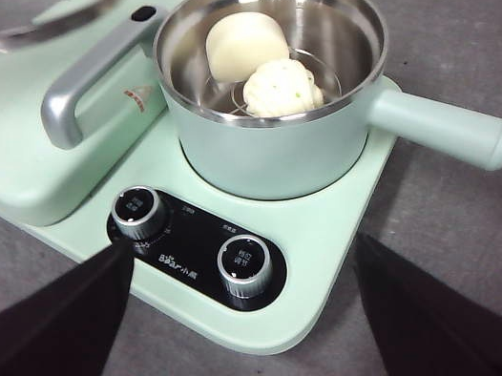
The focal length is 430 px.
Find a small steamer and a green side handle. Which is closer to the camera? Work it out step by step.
Small steamer: at (273, 90), depth ~ 29.2 cm
Green side handle: at (440, 129), depth ~ 25.9 cm
Depths: 25.9 < 29.2
Closer: green side handle
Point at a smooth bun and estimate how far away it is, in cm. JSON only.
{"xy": [246, 45], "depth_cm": 31.8}
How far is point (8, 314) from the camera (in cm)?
8.1
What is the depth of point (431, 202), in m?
0.36
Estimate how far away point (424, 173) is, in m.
0.38
